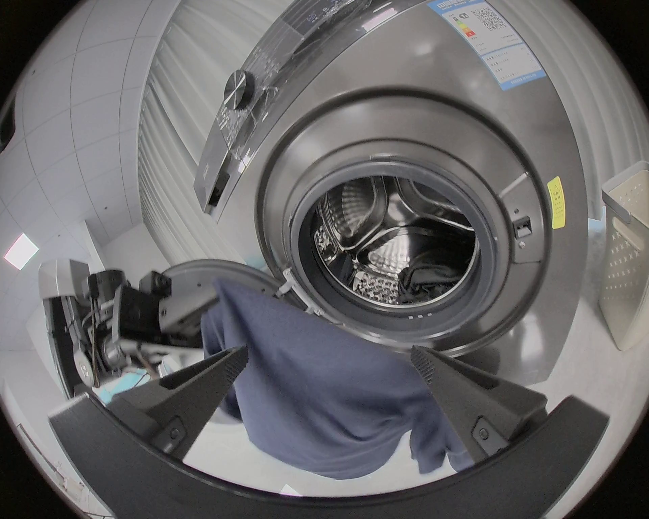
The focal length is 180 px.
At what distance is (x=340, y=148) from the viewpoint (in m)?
0.183

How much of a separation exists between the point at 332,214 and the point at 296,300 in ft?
1.110

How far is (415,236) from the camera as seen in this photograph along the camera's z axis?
474 mm

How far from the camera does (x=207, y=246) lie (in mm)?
1558

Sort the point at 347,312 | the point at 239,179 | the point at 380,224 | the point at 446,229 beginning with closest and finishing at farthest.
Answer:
the point at 239,179 < the point at 347,312 < the point at 446,229 < the point at 380,224

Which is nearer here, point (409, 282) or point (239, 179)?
point (239, 179)

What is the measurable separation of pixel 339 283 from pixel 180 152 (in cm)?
161.8

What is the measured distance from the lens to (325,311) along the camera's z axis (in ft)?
1.244

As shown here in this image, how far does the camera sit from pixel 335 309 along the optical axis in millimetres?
357

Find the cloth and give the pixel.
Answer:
[325, 405]

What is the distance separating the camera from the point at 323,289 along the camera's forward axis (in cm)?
36.4

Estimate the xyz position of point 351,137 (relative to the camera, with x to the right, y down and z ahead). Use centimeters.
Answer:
(2.9, -13.4, 16.8)

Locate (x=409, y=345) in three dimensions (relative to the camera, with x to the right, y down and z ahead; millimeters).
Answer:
(168, 172, 305)

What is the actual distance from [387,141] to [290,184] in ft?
0.471

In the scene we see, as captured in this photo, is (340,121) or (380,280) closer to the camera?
(340,121)

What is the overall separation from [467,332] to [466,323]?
1.02 inches

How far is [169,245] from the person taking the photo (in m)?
2.333

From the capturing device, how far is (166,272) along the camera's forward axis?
27.7 centimetres
